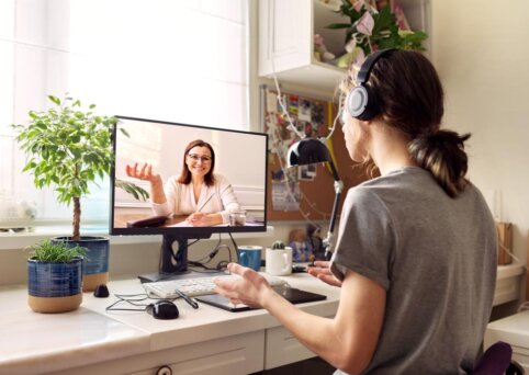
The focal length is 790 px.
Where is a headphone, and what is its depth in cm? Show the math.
Location: (362, 91)
Endpoints: (358, 118), (375, 52)
Apparent size = sqrt((375 - 358)^2 + (118 - 52)^2) = 68 px
Physical size: about 16.5 cm
Distance from the camera = focal length * physical size / apparent size = 790 * 16.5 / 68 = 191.7 cm
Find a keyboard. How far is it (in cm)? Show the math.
Location: (197, 285)
Endpoints: (145, 290), (283, 280)
Apparent size = sqrt((283 - 145)^2 + (290 - 280)^2) = 138 px
Physical size: about 41.3 cm
Distance from the camera = focal length * physical size / apparent size = 790 * 41.3 / 138 = 236.4 cm
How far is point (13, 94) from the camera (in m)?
2.59
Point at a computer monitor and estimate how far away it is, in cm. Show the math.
Location: (169, 165)
Endpoints: (112, 189), (266, 178)
Apparent size = sqrt((266 - 112)^2 + (189 - 178)^2) = 154 px
Physical size: about 51.5 cm
Distance from the camera = focal length * physical size / apparent size = 790 * 51.5 / 154 = 264.2 cm
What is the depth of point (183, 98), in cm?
304.2
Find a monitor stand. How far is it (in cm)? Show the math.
Location: (175, 261)
Endpoints: (138, 276), (209, 237)
Apparent size = sqrt((209 - 138)^2 + (276 - 237)^2) = 81 px
Physical size: about 27.4 cm
Distance from the camera = focal length * physical size / apparent size = 790 * 27.4 / 81 = 267.2 cm
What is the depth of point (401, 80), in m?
1.85
